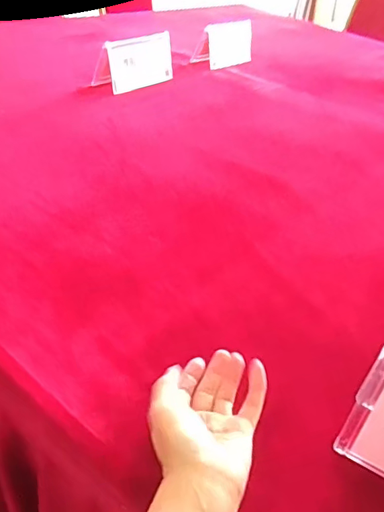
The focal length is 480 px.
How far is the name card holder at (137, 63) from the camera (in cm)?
111.0
